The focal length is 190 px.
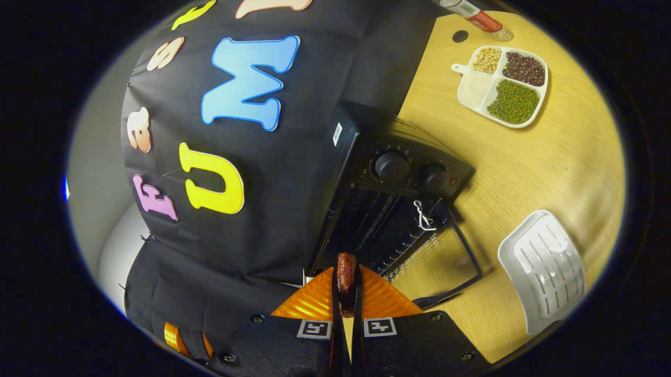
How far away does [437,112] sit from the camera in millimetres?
290

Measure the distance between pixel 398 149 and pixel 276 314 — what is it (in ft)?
0.624

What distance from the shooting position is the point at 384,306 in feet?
0.252

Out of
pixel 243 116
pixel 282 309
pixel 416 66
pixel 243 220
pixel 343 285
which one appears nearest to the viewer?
pixel 282 309

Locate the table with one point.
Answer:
(529, 162)

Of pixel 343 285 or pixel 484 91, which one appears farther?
pixel 484 91

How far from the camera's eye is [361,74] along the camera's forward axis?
1.269 feet

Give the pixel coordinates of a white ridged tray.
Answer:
[543, 271]

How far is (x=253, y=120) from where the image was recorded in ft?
1.582

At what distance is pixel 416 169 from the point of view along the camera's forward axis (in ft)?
0.660

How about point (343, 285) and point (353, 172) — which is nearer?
point (343, 285)

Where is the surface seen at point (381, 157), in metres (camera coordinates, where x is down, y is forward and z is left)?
(-0.036, 0.185, -0.046)

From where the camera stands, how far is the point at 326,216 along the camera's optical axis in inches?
9.54

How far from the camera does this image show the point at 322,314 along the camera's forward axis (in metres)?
0.071

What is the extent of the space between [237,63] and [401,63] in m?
0.447

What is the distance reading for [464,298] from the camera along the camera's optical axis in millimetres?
174

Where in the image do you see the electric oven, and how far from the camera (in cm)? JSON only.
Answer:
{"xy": [400, 174], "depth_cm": 18.7}

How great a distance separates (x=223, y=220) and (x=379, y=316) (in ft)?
2.768

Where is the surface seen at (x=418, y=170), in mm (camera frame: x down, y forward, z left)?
(-24, 202, -97)

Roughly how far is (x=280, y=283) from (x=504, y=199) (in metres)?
1.000
